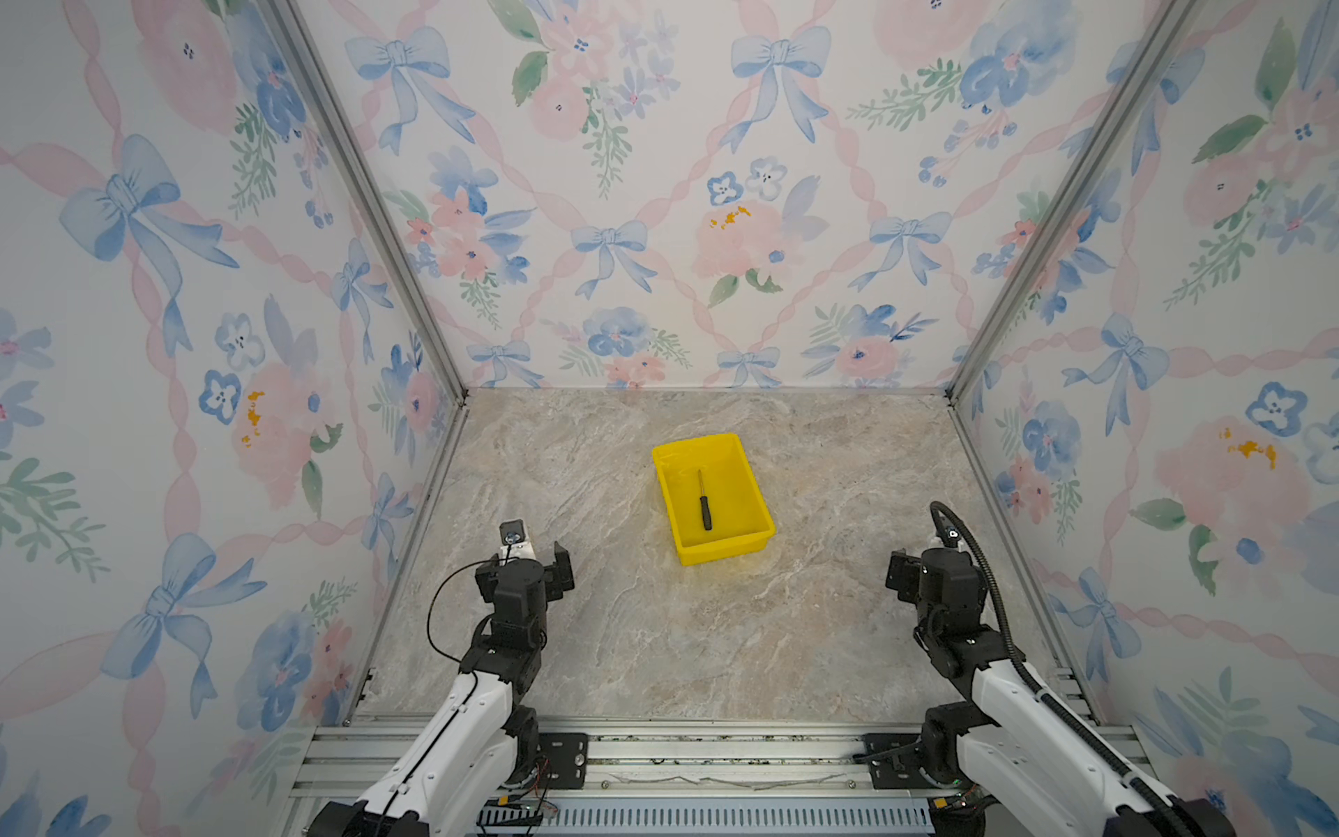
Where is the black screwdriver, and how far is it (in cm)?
(704, 499), 102.9 cm
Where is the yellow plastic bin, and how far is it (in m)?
(743, 522), 0.988 m
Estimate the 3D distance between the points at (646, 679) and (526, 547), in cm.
29.1
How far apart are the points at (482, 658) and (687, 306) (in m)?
0.757
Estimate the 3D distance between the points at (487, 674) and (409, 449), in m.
0.623
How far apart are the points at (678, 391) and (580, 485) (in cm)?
33.2
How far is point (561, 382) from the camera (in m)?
1.238
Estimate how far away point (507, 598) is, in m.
0.636
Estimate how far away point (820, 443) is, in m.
1.132
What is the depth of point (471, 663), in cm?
61.4
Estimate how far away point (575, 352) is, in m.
1.176
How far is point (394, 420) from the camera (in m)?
1.011
